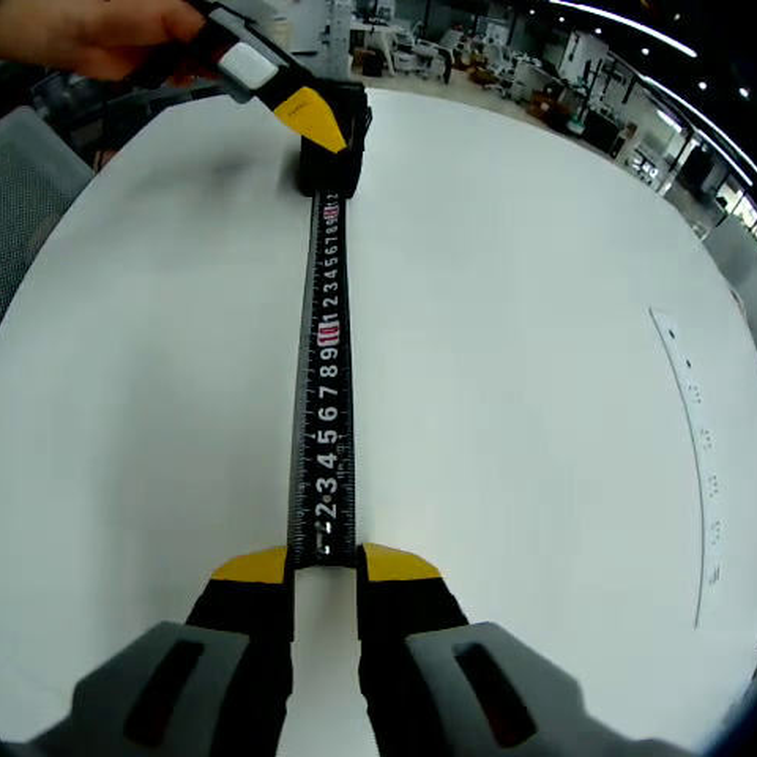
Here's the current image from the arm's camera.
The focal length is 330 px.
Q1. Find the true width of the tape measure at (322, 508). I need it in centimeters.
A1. ~2.3 centimeters

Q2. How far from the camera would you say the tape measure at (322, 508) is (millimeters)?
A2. ~116 millimeters

